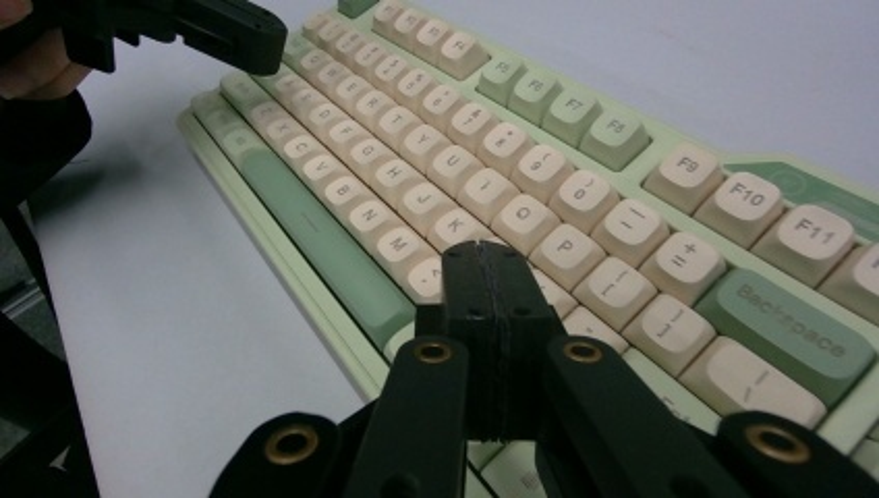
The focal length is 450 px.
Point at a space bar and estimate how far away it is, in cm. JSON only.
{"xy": [374, 299], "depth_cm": 15.1}
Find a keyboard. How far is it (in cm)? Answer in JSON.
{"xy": [415, 144], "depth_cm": 18.4}
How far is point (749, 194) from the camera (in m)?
0.132
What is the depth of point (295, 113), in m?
0.220
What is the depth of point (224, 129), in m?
0.222
